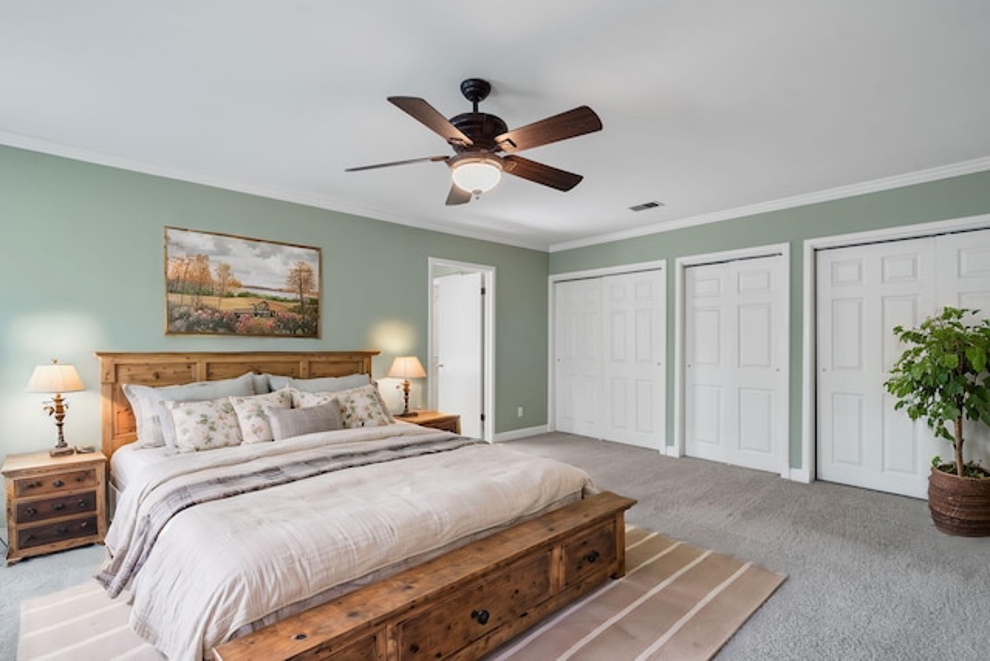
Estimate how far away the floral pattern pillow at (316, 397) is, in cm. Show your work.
Edges: (290, 394), (337, 398)
True span ≈ 33.4 cm
Span in the image = √((337 - 290)² + (398 - 394)²) = 47 px
Focal length ≈ 500 px
Depth = focal length × true span / span in the image = 500 × 33.4 / 47 = 355.3 cm
